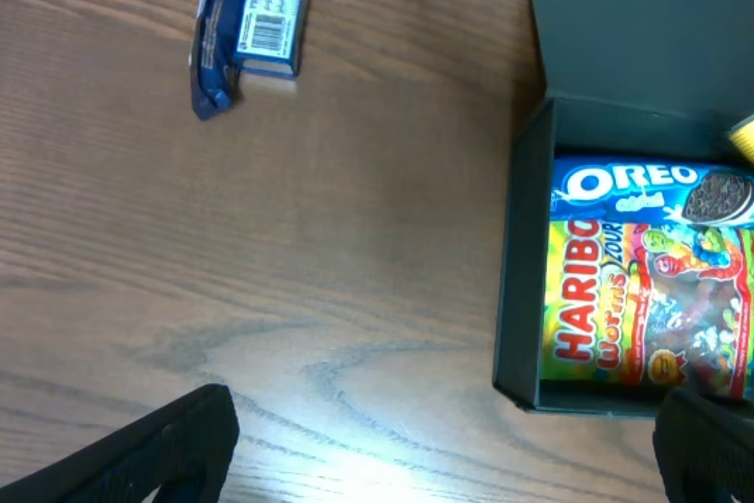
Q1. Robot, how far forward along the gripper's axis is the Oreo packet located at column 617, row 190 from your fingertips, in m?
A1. About 0.219 m.

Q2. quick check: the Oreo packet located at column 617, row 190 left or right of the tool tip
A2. Right.

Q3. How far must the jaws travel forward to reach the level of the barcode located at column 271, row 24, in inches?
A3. About 10.9 in.

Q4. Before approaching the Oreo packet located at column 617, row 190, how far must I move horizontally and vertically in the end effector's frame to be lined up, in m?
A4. 0.117 m right; 0.026 m down.

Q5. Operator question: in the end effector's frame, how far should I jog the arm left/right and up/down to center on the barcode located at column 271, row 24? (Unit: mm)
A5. 117 mm left; 74 mm up.

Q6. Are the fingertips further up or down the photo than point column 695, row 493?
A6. Up.

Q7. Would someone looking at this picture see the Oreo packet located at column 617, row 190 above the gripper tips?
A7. Yes.

